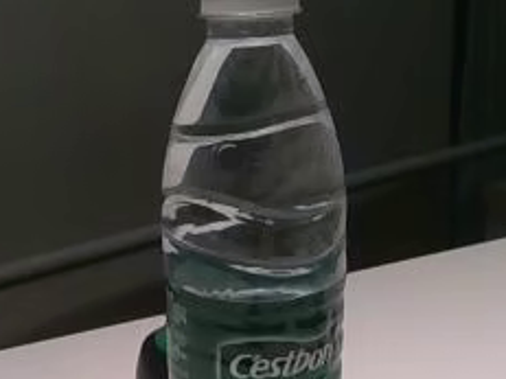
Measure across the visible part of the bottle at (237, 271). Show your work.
Physical size ~ 6.0 cm
Opposite edges: (167, 271), (345, 271)
Size in the image = 345 - 167 = 178 px
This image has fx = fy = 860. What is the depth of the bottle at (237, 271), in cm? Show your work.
Distance from the camera = focal length * physical size / size in the image = 860 * 6.0 / 178 = 29.0 cm
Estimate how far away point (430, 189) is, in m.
1.434
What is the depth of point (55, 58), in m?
1.023
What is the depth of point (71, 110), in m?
1.052
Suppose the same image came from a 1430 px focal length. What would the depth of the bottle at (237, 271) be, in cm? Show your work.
Distance from the camera = focal length * physical size / size in the image = 1430 * 6.0 / 178 = 48.2 cm
